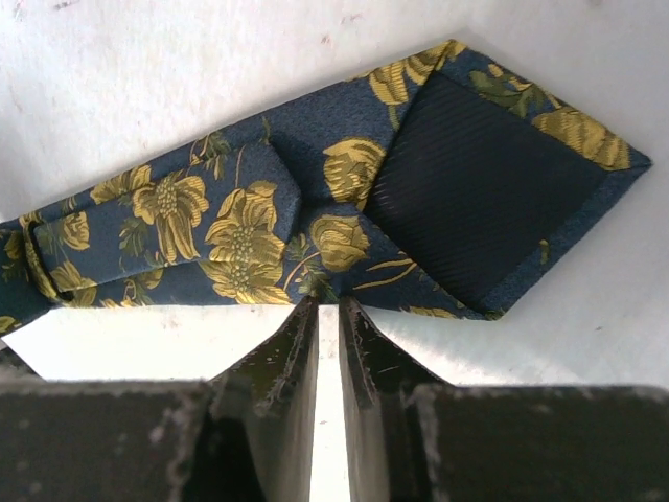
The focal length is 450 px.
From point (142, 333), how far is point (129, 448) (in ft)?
0.70

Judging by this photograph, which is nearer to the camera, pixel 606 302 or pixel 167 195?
pixel 606 302

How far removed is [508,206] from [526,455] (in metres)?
0.09

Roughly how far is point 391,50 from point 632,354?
9.8 cm

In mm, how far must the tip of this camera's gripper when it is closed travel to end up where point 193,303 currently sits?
65

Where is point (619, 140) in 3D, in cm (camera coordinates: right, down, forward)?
(6.1, -2.4, 9.6)

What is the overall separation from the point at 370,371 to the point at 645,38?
87mm

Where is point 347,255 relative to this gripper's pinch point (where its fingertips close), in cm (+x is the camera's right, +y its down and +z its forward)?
(0.6, -1.7, -1.6)

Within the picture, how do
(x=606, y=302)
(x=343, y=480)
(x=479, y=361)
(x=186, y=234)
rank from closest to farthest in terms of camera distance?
(x=606, y=302)
(x=479, y=361)
(x=186, y=234)
(x=343, y=480)

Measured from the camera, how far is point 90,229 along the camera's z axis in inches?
7.67

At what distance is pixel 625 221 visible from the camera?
10.4cm

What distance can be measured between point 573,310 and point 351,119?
7.6 cm

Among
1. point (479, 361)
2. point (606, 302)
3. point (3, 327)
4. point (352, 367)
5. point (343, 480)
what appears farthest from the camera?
point (3, 327)

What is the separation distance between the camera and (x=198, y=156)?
15.6cm

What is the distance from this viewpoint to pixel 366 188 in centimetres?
12.6

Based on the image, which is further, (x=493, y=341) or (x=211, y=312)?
(x=211, y=312)

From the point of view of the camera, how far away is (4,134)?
224mm

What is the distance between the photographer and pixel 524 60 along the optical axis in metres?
0.10

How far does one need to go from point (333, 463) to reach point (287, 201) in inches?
4.68

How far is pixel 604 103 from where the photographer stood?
0.10 meters

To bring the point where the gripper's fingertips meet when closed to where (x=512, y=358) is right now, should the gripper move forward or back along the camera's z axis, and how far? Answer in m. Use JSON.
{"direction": "back", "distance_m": 0.020}

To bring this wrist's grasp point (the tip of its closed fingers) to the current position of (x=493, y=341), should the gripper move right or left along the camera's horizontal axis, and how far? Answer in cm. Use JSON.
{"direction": "right", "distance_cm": 4.9}

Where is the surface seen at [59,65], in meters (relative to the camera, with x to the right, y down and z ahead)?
(-0.115, -0.077, 0.184)

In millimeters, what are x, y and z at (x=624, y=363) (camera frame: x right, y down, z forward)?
(74, 29, 115)

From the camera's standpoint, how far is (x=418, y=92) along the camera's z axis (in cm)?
11.1

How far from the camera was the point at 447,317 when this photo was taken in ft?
0.42

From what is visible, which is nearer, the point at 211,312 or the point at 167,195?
the point at 167,195
